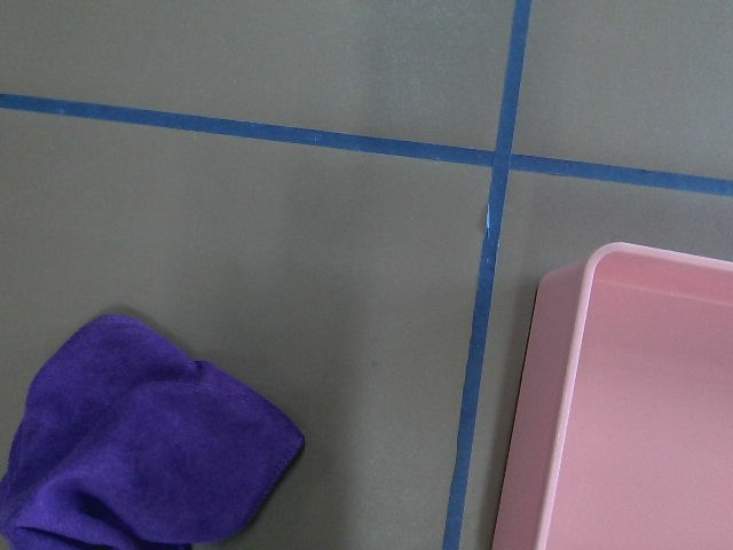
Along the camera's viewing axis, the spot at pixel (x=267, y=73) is 0.345 metres out.
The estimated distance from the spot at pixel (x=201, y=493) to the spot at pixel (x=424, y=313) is 0.174 metres.
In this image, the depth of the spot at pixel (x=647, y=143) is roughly 0.334 metres.
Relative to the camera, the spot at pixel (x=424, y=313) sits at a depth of 0.338 metres.
